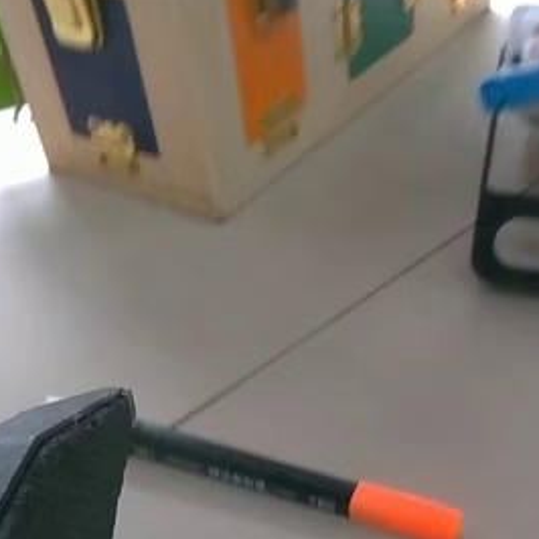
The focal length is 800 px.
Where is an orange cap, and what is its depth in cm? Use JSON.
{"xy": [400, 511], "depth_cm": 22.6}
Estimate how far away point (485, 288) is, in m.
0.32
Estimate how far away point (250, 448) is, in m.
0.26
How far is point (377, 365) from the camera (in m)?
0.28
